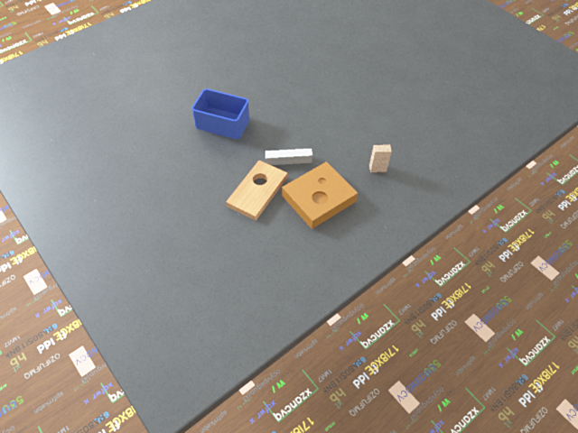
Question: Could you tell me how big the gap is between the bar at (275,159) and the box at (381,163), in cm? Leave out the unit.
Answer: 10.9

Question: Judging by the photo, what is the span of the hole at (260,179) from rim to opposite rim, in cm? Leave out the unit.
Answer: 2.8

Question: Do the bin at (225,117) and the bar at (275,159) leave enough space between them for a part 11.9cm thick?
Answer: No

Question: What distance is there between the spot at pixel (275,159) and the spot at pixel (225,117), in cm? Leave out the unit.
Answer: 12.5

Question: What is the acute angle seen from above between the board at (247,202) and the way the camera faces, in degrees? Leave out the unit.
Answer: 29

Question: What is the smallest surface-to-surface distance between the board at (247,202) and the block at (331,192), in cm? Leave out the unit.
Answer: 1.2

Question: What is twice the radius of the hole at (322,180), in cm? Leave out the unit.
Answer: 1.4

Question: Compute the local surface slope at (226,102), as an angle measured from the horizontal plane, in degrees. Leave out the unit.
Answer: 90

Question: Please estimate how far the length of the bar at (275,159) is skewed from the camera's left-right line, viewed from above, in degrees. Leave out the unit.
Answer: 5

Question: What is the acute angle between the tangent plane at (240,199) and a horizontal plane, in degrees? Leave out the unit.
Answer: 0

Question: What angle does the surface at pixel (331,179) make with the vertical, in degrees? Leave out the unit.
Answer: 90

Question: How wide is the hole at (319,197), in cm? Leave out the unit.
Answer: 2.8

